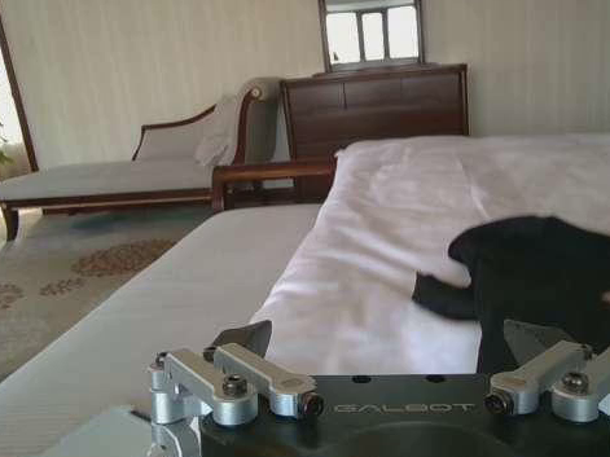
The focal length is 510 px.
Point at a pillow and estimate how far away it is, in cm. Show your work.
Pixel: (219, 143)
Endpoints: (208, 166), (237, 99)
Size in the image = √((237 − 208)² + (166 − 99)²) = 73 px
Actual size ≈ 46.3 cm
Distance = focal length × actual size ÷ size in the image = 510 × 46.3 ÷ 73 = 323.5 cm
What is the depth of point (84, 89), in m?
3.744
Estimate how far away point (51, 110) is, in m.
3.801
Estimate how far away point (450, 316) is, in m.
0.484
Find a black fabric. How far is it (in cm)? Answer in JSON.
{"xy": [542, 271], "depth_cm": 52.9}
